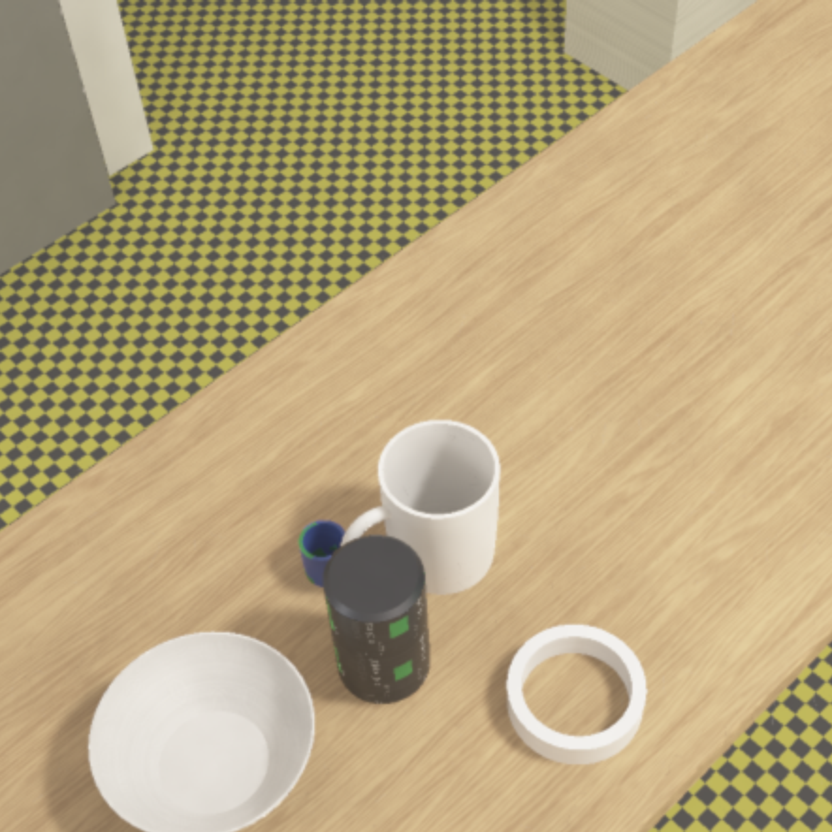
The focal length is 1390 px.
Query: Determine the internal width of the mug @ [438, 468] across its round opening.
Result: 3.1 in
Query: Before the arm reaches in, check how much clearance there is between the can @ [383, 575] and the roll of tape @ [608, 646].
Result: 2.2 in
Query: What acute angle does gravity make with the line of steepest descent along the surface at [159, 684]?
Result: 36 deg
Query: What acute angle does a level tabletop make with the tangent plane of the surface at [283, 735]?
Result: 48 deg
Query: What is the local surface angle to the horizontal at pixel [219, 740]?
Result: 0 deg
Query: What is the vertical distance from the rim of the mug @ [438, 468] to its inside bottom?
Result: 4.1 in
